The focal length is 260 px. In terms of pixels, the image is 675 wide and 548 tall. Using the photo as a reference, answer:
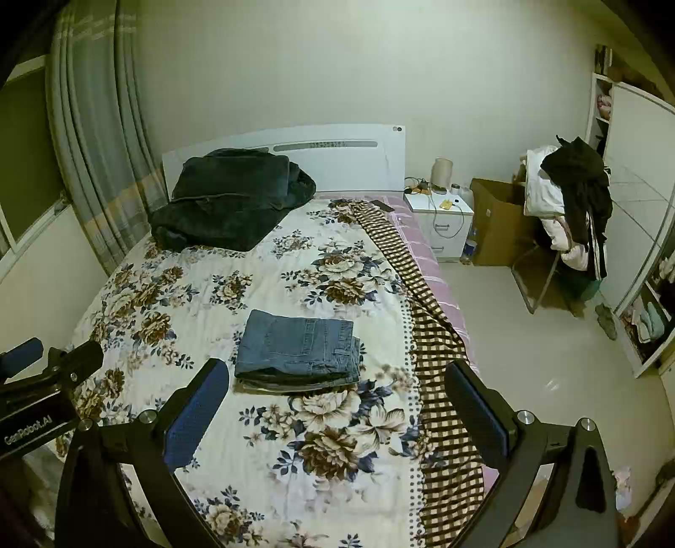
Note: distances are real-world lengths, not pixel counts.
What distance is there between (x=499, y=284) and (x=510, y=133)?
1194 millimetres

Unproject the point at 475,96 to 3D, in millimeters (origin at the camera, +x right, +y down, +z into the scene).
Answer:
(979, -1322, 1250)

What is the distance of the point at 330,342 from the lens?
67.4cm

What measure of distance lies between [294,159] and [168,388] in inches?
58.27

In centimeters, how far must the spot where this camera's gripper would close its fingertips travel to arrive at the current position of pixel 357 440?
55.8

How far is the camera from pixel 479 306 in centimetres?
150.7

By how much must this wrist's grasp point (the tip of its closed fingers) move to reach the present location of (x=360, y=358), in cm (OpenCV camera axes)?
(7.2, 17.9, 60.7)

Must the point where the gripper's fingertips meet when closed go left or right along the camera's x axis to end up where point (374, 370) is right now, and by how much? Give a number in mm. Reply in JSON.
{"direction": "right", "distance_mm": 109}

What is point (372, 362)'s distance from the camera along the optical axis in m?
0.723

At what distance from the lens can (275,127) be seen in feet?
4.793

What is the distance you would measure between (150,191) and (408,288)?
188.3 cm

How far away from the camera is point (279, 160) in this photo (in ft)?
4.669

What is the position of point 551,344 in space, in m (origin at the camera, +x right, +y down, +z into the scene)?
(1.417, 0.386, 1.228)

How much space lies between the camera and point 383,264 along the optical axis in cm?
105.5

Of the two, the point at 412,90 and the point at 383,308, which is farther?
the point at 412,90

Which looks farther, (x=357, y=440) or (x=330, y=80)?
(x=330, y=80)

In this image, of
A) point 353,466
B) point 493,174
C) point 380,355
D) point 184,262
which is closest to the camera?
point 353,466

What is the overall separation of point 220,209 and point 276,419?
1.039 meters

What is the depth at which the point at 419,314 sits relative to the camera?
2.739 feet

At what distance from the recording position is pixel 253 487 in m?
0.473

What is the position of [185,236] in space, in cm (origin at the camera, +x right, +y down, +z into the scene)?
(-78.2, -25.7, 117.2)

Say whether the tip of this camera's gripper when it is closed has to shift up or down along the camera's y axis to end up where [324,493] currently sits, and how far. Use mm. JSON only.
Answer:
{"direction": "down", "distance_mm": 458}

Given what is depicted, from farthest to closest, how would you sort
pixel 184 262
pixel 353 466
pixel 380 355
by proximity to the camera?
pixel 184 262 > pixel 380 355 > pixel 353 466

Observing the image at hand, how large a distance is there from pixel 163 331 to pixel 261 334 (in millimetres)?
459

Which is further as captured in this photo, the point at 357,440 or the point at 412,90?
the point at 412,90

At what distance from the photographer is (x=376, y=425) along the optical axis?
58.7 centimetres

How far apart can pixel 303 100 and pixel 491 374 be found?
1981mm
